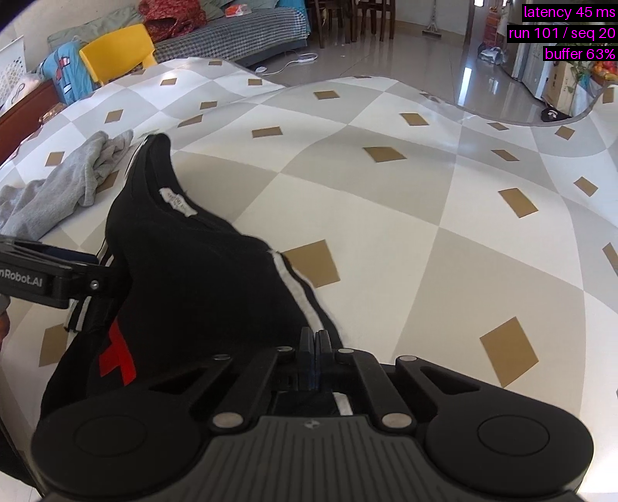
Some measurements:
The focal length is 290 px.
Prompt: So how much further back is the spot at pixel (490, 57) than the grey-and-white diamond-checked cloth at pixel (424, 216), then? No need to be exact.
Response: About 1775 mm further away.

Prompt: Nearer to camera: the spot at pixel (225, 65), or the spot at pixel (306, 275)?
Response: Going with the spot at pixel (306, 275).

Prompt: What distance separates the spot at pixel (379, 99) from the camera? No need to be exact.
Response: 472 mm.

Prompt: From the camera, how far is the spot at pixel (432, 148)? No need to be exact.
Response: Approximately 358 mm.

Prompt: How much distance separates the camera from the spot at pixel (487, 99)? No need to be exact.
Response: Around 1314 mm.

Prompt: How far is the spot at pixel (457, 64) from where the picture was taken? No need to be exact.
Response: The spot at pixel (457, 64) sits about 1789 mm away.

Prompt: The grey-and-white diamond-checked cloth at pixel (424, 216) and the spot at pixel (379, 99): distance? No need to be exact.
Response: I'd say 350 mm.

